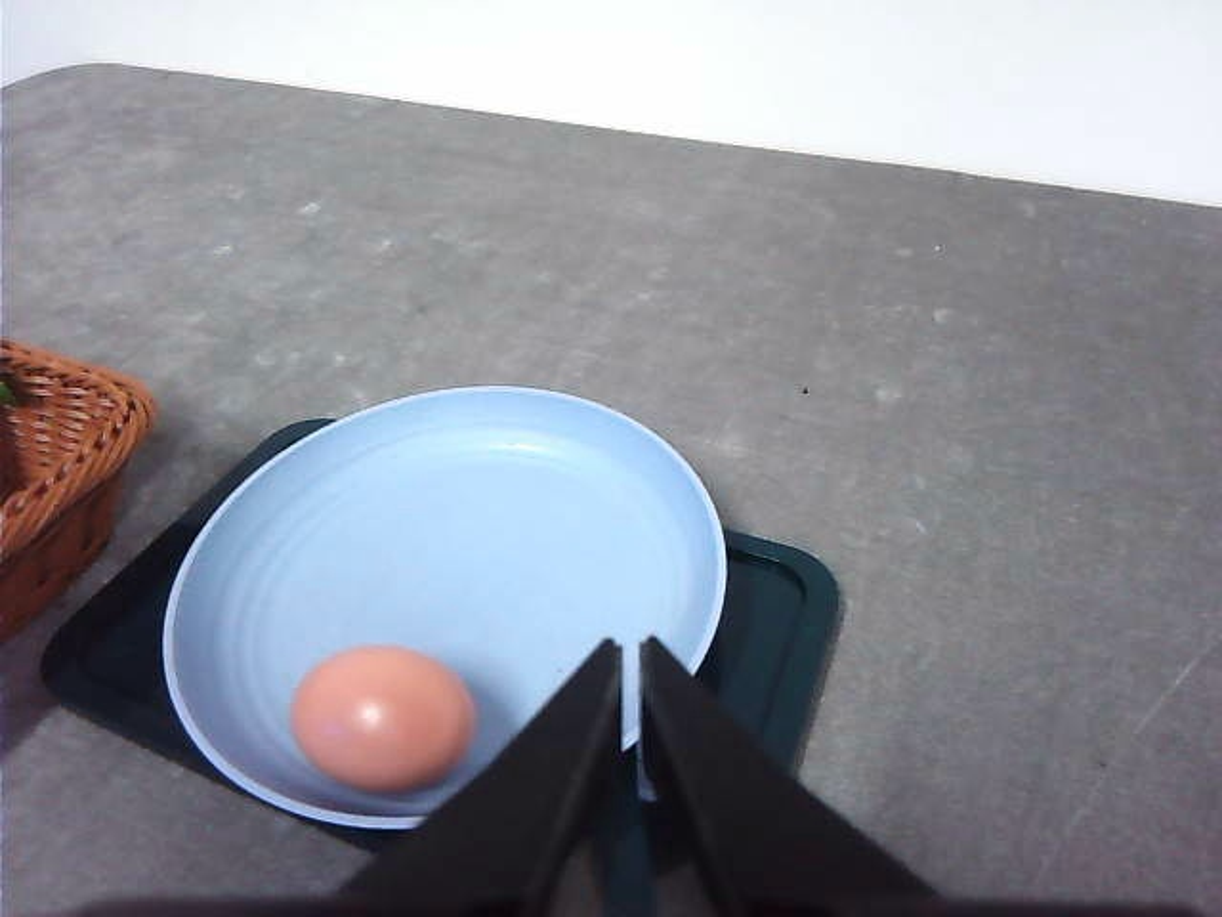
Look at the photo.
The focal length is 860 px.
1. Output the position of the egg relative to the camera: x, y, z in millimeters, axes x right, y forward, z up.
-71, 255, -77
